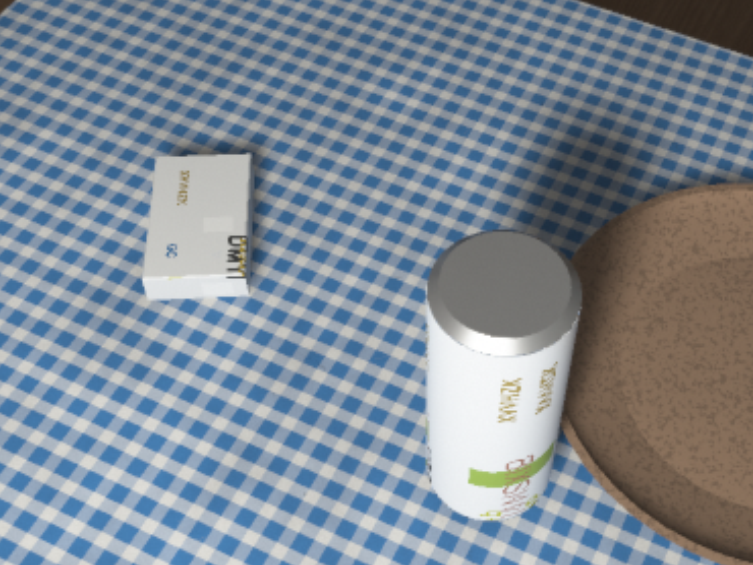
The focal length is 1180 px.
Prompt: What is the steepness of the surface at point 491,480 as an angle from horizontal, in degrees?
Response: 90

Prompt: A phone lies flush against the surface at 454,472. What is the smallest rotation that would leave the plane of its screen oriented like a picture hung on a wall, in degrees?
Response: 0

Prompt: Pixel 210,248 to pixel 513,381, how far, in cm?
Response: 20.9

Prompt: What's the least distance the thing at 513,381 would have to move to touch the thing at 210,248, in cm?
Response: 11.6

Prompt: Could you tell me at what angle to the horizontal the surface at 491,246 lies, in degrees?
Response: 0

